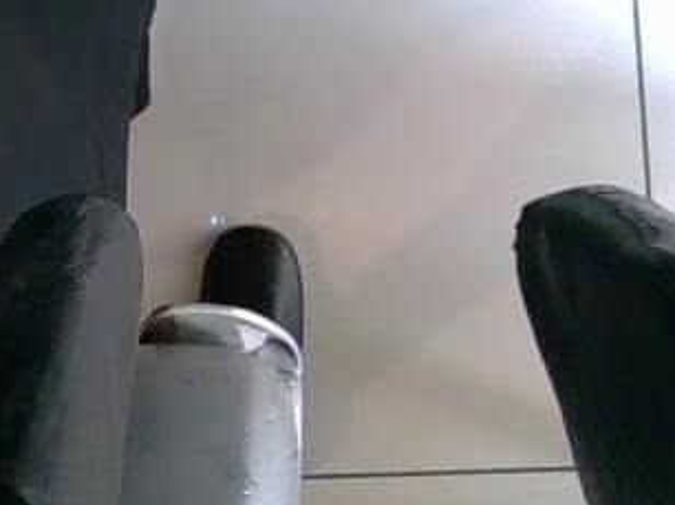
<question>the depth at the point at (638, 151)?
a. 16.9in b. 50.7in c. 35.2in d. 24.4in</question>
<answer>d.</answer>
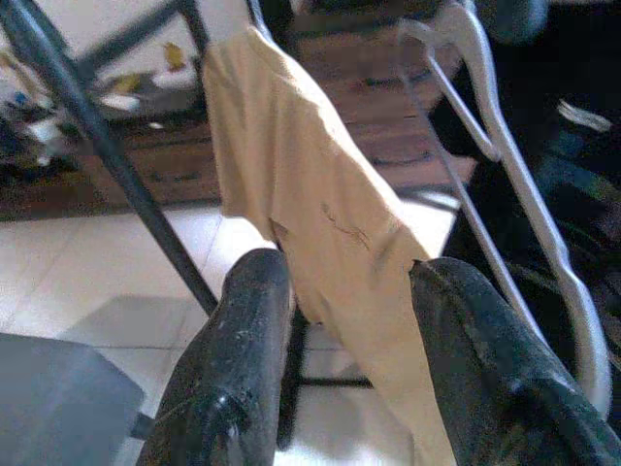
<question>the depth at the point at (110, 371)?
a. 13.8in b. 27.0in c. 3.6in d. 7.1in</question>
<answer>b.</answer>
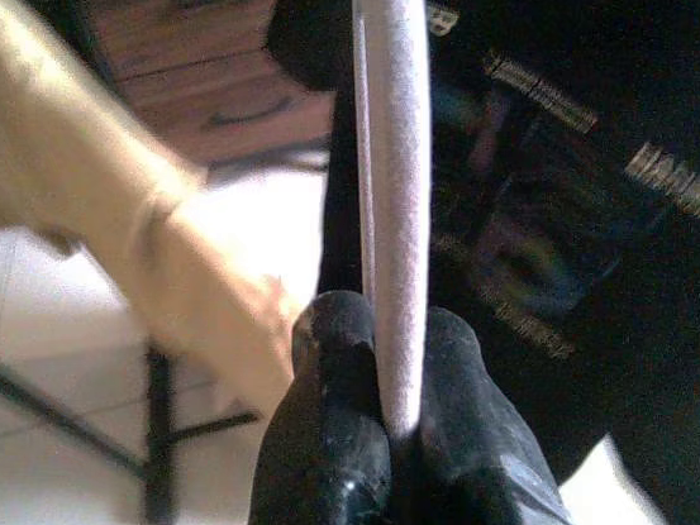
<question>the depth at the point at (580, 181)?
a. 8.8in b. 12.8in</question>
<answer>b.</answer>
